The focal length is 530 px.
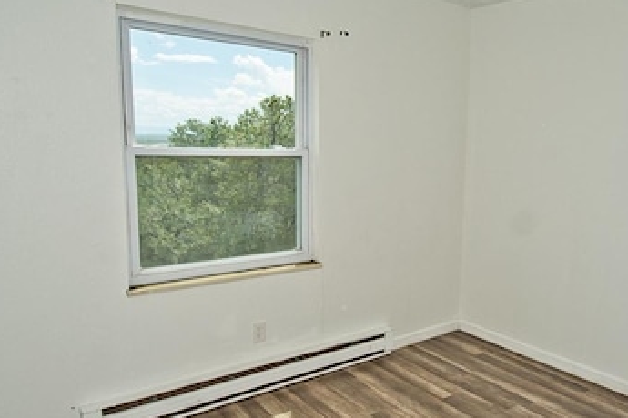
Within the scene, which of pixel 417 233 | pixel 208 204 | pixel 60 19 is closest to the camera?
pixel 60 19

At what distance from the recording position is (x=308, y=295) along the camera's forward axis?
3351mm

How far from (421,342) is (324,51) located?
2.19 meters

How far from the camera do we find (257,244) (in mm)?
3263

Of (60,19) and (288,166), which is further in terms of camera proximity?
(288,166)

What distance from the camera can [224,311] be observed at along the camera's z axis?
309 cm

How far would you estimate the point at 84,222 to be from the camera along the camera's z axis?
8.82 ft

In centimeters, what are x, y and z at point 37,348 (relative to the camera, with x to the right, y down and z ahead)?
(-121, 63, 265)

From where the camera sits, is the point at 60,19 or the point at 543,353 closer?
the point at 60,19

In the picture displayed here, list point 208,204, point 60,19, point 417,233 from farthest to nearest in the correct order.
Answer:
point 417,233 > point 208,204 > point 60,19

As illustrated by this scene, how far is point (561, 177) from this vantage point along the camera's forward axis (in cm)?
321

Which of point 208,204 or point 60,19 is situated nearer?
point 60,19

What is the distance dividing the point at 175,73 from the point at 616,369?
3.07 metres

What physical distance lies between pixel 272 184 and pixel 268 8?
100 centimetres

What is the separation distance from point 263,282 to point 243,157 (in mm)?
738

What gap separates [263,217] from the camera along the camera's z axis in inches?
128

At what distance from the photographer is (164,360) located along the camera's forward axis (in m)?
2.95

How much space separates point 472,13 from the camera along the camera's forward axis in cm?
379

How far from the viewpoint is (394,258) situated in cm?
368

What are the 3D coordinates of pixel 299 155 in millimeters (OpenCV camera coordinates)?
(-69, -330, 3296)

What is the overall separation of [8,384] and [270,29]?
2125mm

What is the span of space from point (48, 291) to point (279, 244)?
1.21m

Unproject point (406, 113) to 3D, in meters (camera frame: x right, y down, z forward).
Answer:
(0.65, -0.66, 3.58)
